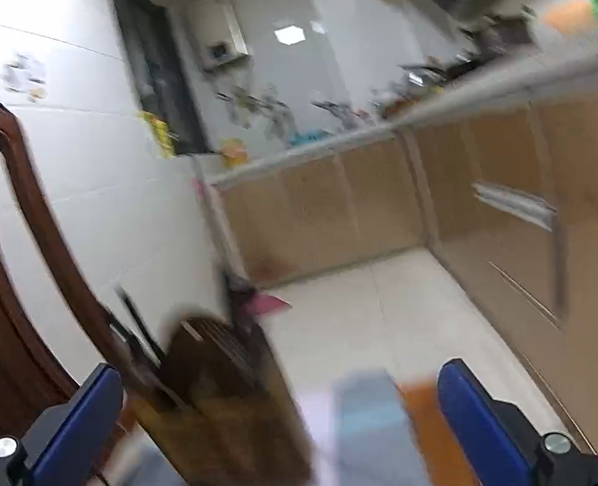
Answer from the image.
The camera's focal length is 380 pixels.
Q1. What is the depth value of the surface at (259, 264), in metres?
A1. about 2.441 m

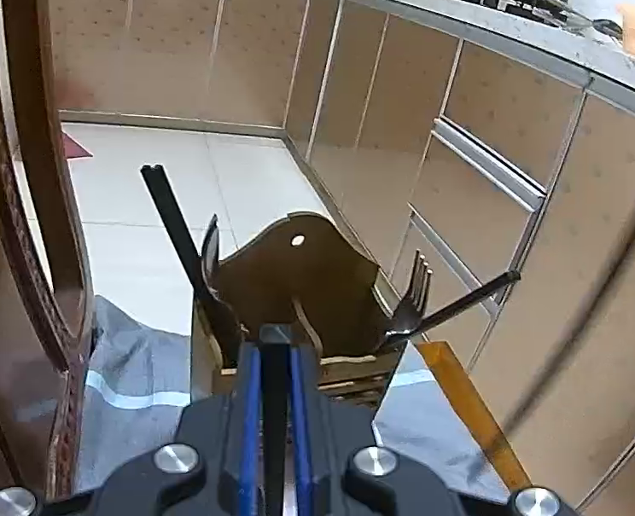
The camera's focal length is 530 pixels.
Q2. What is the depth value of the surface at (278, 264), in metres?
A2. about 0.373 m

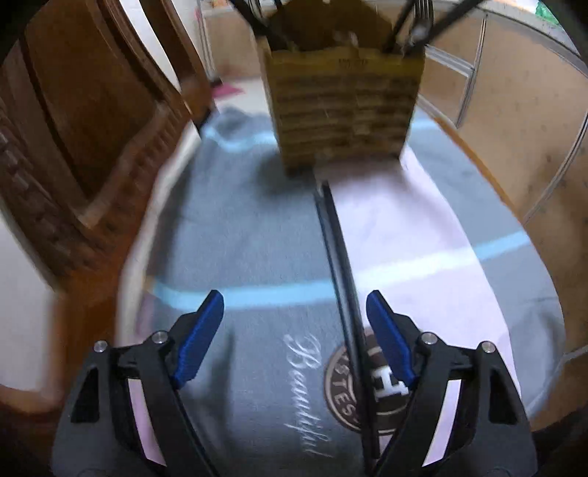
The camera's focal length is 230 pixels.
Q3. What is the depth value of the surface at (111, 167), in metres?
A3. about 0.106 m

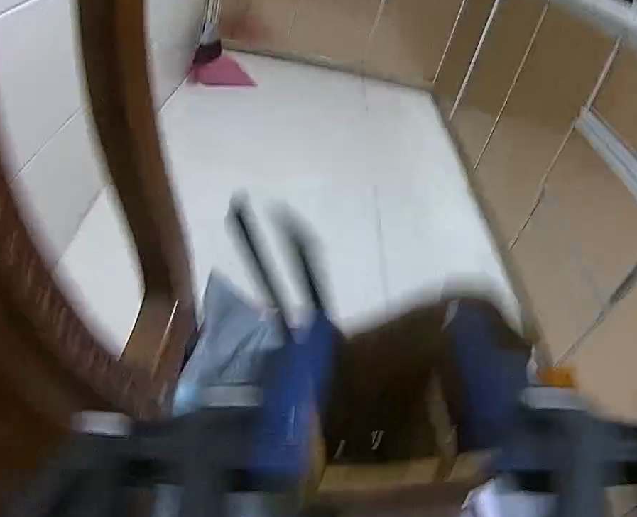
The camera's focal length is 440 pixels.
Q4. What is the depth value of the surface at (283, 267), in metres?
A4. about 1.063 m

